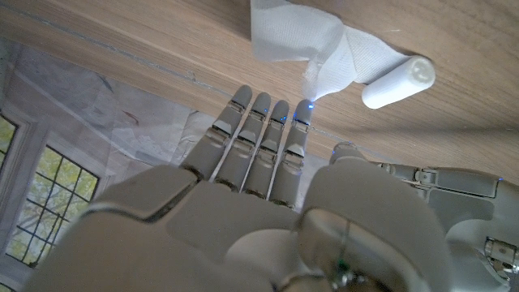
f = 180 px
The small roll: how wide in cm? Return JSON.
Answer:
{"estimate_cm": 2.3}
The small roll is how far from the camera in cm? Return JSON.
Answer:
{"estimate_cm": 14.7}
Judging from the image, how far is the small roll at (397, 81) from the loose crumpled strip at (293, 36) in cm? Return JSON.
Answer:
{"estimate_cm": 9.2}
